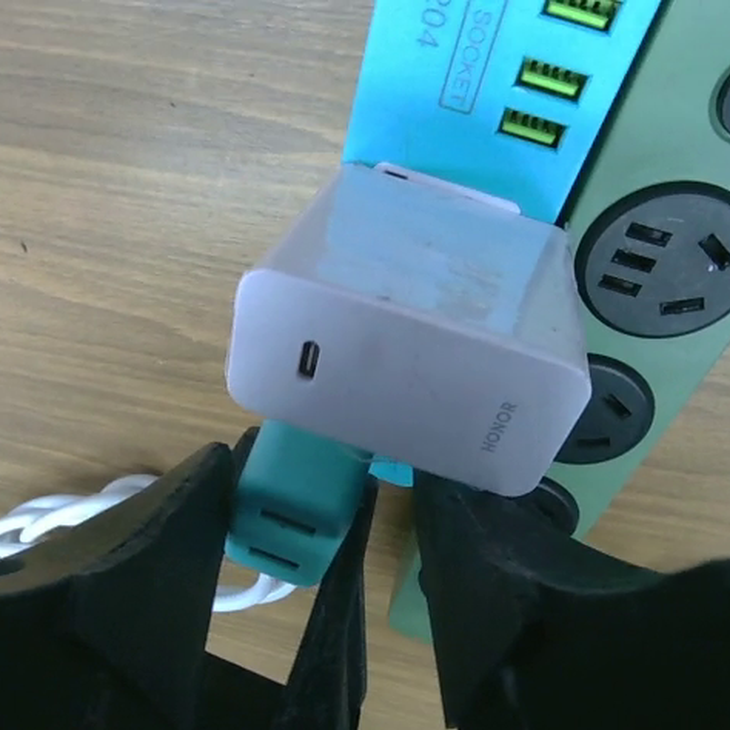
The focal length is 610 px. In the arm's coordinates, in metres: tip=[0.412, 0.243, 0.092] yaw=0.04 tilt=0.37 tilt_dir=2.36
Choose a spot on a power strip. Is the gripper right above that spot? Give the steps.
Power strip: pixel (687, 254)
Where the gripper would land: (322, 452)
Error right in the picture ≈ 0.074 m
Error up in the picture ≈ 0.048 m
Picture right, in the arm's axes = (cos(yaw), sin(yaw)) = (cos(0.04), sin(0.04)) = (0.999, 0.040)
Picture up, in the arm's axes = (-sin(yaw), cos(yaw)) = (-0.040, 0.999)
Move = error right × picture right + error up × picture up = 0.074 × (0.999, 0.040) + 0.048 × (-0.040, 0.999) = (0.072, 0.051) m
New position = tip + move = (0.412, 0.243) + (0.072, 0.051) = (0.484, 0.294) m
Length of the move = √(0.072² + 0.051²) = 0.088 m
Lined up (within 0.02 m)? 0.088 ≥ 0.02, so no
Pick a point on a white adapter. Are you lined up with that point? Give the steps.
White adapter: pixel (410, 351)
Where the gripper would land: (322, 452)
Error right in the picture ≈ 0.024 m
Error up in the picture ≈ 0.049 m
Picture right, in the arm's axes = (cos(yaw), sin(yaw)) = (cos(0.04), sin(0.04)) = (0.999, 0.040)
Picture up, in the arm's axes = (-sin(yaw), cos(yaw)) = (-0.040, 0.999)
Move = error right × picture right + error up × picture up = 0.024 × (0.999, 0.040) + 0.049 × (-0.040, 0.999) = (0.022, 0.050) m
New position = tip + move = (0.412, 0.243) + (0.022, 0.050) = (0.434, 0.293) m
Length of the move = √(0.022² + 0.050²) = 0.055 m
Lined up (within 0.02 m)? 0.055 ≥ 0.02, so no
